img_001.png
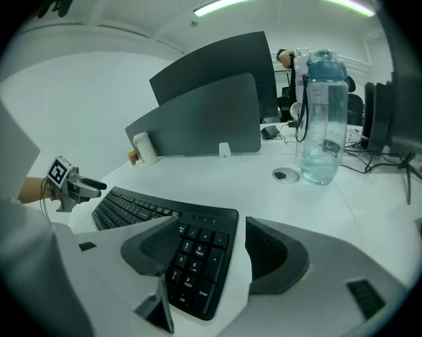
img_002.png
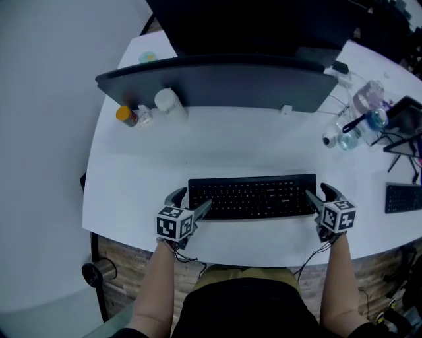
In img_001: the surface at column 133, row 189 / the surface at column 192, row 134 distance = 30.6cm
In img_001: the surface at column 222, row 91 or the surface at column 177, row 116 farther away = the surface at column 177, row 116
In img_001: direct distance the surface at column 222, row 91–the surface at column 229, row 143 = 16.6cm
